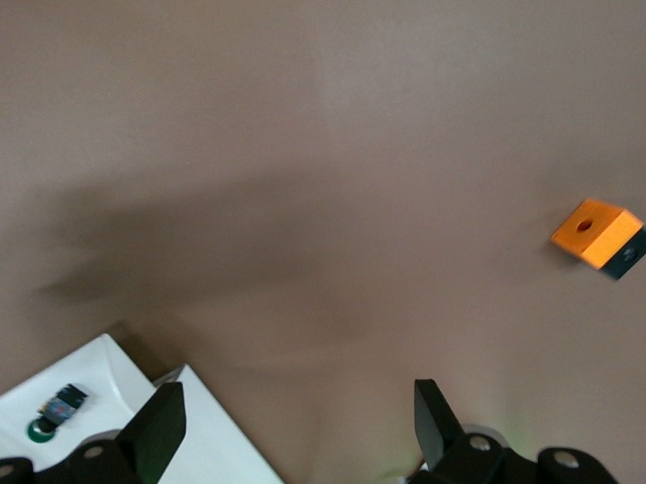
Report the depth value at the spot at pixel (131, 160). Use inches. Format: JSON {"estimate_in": 21.1}
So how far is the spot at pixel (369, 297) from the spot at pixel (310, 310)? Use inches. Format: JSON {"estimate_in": 3.7}
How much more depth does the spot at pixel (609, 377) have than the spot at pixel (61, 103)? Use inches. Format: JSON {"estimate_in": 4.6}
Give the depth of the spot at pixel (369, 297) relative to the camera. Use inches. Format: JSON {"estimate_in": 23.3}
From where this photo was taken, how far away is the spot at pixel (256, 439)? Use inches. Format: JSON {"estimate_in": 26.7}
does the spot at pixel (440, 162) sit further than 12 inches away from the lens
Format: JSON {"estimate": true}
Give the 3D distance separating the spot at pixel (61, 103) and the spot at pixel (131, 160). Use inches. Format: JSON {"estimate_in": 4.4}
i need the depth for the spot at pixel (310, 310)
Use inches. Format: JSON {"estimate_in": 23.6}
